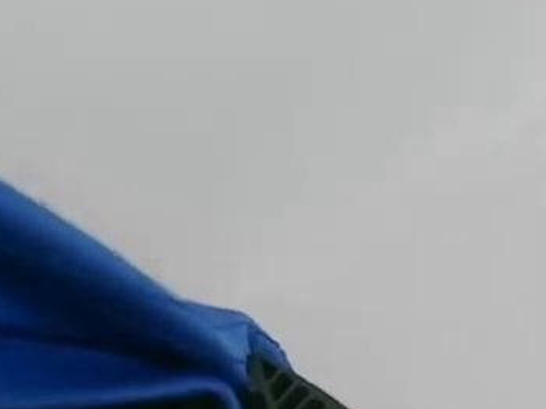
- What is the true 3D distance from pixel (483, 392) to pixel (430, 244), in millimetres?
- Approx. 75 mm.
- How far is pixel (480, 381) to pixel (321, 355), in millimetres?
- Approx. 76 mm.
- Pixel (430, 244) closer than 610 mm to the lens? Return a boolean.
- True
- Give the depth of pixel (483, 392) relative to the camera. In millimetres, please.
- Approx. 323 mm.
